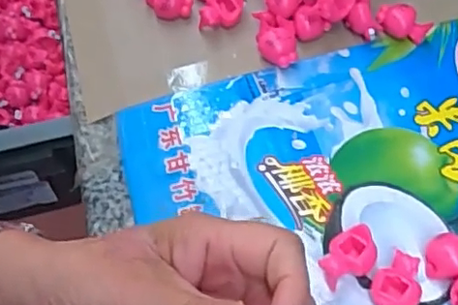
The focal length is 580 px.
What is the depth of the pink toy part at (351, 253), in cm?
32.0
